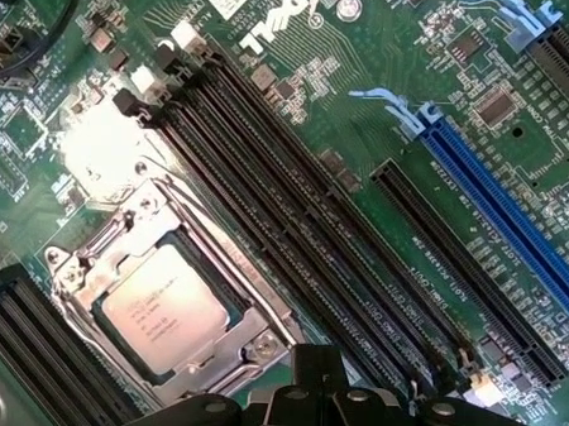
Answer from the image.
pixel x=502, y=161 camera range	16.1 cm.
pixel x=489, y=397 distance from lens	15.3 cm.
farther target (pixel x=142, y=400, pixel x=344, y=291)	Pixel x=142, y=400.
